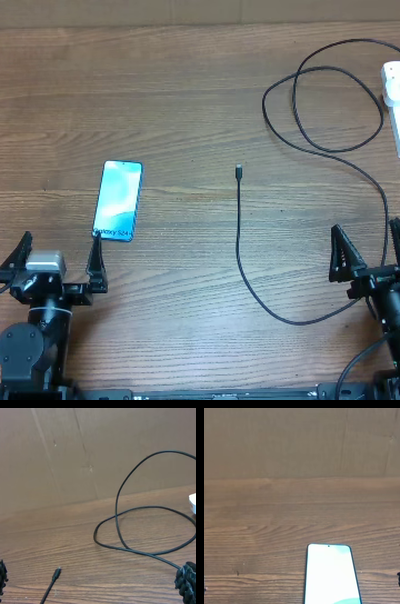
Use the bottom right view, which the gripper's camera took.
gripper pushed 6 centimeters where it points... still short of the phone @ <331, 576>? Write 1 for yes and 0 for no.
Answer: 1
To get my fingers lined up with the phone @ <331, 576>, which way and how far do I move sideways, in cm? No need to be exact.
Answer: right: 5
